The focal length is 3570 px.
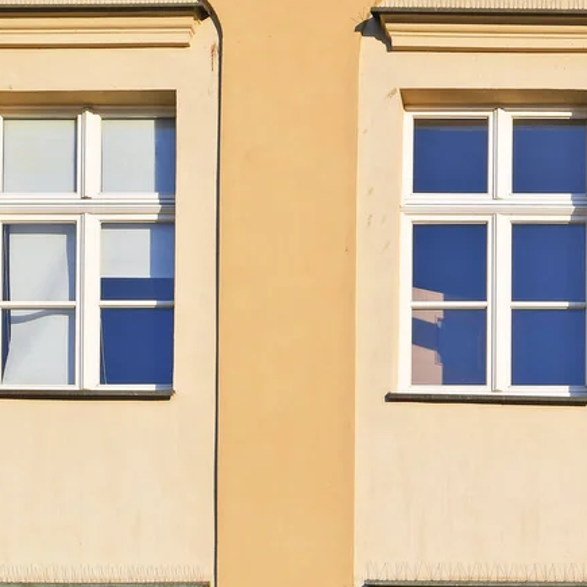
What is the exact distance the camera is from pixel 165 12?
17.7 metres

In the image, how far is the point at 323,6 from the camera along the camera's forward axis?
1771 cm

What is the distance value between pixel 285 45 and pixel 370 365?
1662 millimetres

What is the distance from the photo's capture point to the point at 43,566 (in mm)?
17259

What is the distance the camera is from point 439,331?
17823 mm

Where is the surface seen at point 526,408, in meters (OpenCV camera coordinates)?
(1.12, 0.55, 17.12)

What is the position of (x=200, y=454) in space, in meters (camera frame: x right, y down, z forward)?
(-0.45, 0.78, 17.28)

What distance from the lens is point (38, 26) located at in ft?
58.6

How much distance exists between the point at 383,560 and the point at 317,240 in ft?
5.26

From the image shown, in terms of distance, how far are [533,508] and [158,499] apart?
1810 millimetres

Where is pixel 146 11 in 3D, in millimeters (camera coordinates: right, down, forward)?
(-731, -1402, 17742)

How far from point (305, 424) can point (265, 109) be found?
1597 millimetres

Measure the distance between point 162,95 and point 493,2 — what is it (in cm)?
172

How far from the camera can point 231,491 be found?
56.5 ft

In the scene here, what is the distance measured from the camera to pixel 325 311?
57.0 feet

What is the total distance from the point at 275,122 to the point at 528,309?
1.57m

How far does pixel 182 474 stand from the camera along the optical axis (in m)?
17.3

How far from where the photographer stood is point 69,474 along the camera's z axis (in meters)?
17.3
